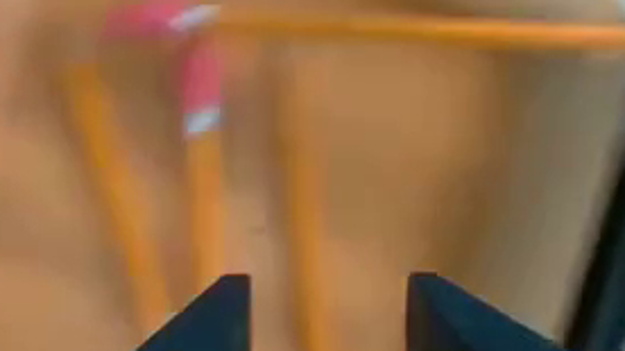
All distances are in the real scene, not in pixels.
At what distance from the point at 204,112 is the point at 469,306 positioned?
174 millimetres

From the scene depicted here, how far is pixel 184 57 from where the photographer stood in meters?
0.25

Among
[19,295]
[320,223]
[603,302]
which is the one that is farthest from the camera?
[603,302]

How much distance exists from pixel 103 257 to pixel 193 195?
1.46 inches

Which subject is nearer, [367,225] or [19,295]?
[19,295]

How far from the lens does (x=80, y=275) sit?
9.64 inches

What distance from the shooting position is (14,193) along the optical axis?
237mm

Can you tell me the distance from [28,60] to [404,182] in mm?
141

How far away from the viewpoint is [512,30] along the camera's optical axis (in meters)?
0.24

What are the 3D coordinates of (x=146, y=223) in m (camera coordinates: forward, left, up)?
(0.250, 0.057, -0.016)

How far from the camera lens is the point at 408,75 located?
0.916 feet

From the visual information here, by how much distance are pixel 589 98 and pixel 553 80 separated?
0.02 meters

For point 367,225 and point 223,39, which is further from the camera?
point 367,225

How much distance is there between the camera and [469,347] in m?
0.08

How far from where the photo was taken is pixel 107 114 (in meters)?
0.24

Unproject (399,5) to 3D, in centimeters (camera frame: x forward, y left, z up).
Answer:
(27.6, -3.2, 6.3)

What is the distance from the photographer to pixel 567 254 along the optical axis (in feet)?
0.81

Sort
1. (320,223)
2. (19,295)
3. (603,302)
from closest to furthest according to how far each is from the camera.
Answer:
(19,295), (320,223), (603,302)

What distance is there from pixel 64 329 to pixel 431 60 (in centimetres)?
16.5

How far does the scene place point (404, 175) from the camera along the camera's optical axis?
28.1 centimetres

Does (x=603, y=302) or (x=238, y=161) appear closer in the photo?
(x=238, y=161)

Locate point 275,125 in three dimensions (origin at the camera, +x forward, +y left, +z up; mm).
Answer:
(263, 14, 18)

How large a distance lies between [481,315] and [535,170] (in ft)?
0.62
